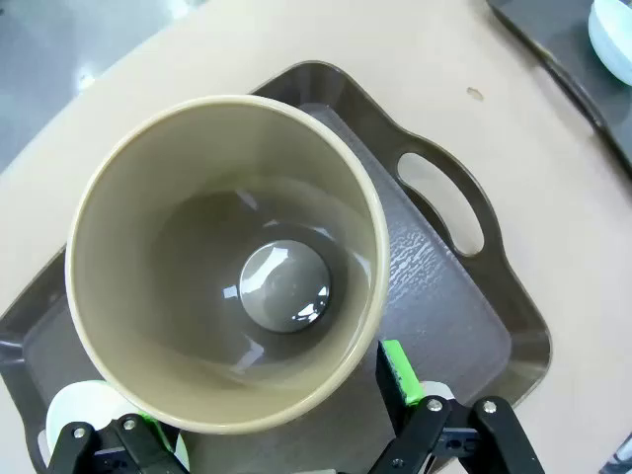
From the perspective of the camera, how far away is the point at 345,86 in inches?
9.59

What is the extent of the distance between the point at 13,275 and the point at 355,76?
367 mm

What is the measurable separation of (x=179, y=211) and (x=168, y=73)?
22.6 cm

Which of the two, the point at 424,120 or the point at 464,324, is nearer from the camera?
the point at 464,324

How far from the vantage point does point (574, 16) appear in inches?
10.52

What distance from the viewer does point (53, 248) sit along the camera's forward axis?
0.264 meters

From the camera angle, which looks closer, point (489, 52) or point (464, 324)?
point (464, 324)

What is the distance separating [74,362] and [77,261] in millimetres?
223

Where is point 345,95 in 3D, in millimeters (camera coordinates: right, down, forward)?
(27, -110, 248)

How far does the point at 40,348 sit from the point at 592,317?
18.85 inches

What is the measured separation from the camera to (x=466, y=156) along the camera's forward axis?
0.254 metres

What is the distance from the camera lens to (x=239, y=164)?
0.384 feet

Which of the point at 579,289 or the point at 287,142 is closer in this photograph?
the point at 287,142

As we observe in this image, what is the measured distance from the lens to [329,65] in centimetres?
23.9

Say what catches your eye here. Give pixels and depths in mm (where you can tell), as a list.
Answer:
- brown cup [227, 257]
- textured mat [434, 297]: 235 mm

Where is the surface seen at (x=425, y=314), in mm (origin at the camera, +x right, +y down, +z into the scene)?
(80, 48, 233)

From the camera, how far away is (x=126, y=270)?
4.35 inches

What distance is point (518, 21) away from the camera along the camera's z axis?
26.9cm
